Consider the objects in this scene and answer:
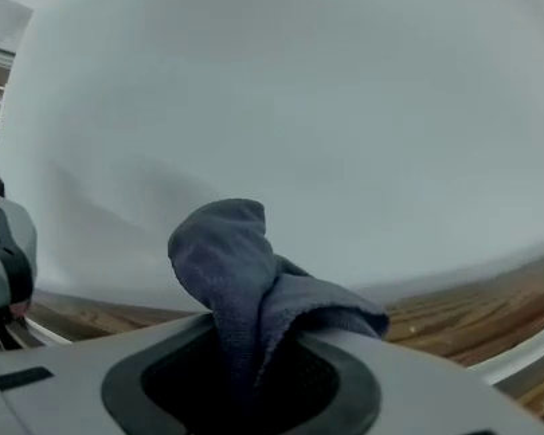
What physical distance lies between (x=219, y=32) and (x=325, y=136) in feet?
0.593

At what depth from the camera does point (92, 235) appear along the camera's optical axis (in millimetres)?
263

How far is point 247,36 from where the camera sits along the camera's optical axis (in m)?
0.187

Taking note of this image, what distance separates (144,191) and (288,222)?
19.0 cm

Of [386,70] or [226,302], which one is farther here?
[386,70]

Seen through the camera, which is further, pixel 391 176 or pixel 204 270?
pixel 391 176

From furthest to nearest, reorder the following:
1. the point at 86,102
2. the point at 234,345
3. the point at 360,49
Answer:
the point at 86,102, the point at 360,49, the point at 234,345

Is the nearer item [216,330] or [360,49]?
[216,330]

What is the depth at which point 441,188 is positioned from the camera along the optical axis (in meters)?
0.187

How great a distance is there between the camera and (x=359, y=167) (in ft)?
0.647

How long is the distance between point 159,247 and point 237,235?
18.8cm

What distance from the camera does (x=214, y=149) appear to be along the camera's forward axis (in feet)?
0.704

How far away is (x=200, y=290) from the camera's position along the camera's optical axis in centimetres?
9.6

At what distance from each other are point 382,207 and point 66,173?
1.597 ft

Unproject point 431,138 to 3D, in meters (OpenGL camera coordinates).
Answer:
(0.171, 0.082, -0.180)

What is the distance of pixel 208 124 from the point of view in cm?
21.0

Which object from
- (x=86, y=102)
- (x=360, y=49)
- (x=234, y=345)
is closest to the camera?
(x=234, y=345)

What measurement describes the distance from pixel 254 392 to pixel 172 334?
0.052m

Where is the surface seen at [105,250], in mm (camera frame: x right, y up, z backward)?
(-266, -53, -262)

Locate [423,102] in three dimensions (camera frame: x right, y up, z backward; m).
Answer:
(0.164, 0.121, -0.175)

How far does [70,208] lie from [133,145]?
197 mm

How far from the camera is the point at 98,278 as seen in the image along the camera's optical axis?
0.898ft

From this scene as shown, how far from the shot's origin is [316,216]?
0.694 feet
